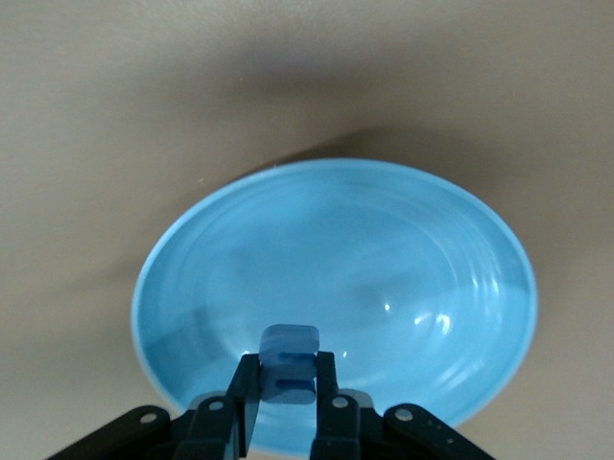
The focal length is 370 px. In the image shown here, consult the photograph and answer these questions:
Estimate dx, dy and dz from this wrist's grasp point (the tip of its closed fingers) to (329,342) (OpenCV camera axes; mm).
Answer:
(21, 0, 47)

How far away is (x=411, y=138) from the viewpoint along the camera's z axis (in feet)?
0.53

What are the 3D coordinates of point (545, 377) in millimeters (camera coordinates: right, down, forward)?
(153, 93, 240)

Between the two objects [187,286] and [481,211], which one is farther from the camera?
[187,286]

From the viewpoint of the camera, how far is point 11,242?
182mm

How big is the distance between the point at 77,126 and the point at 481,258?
191 millimetres

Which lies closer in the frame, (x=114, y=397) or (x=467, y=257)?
(x=467, y=257)

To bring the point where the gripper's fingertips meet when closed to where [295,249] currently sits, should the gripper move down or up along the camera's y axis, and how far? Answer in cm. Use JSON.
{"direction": "up", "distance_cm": 5.5}

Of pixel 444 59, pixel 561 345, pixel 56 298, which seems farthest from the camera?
pixel 561 345

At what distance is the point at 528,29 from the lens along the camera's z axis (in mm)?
141

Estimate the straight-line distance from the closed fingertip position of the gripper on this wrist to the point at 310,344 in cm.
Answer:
3.2

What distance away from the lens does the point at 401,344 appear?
212mm

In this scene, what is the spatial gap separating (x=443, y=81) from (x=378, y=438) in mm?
133

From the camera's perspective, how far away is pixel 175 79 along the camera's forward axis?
0.15m

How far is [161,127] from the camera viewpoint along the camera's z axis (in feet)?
0.51

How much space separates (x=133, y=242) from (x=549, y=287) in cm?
22.1

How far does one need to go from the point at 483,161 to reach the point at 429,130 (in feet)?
0.10

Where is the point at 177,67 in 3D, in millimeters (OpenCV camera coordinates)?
(-52, -66, 145)

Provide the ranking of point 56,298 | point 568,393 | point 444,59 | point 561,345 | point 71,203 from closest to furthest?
point 444,59 < point 71,203 < point 56,298 < point 561,345 < point 568,393

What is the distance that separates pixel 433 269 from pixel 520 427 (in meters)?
0.17

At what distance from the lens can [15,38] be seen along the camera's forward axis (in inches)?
5.47

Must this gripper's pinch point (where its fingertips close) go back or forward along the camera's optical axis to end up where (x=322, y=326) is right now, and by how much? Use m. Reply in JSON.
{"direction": "forward", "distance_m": 0.041}

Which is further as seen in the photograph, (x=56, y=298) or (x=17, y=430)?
(x=17, y=430)

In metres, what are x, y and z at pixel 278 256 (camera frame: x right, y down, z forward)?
(-0.015, 0.011, 0.183)

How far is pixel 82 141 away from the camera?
0.519ft

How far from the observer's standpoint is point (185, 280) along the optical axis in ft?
0.60

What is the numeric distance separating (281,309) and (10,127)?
14.6cm
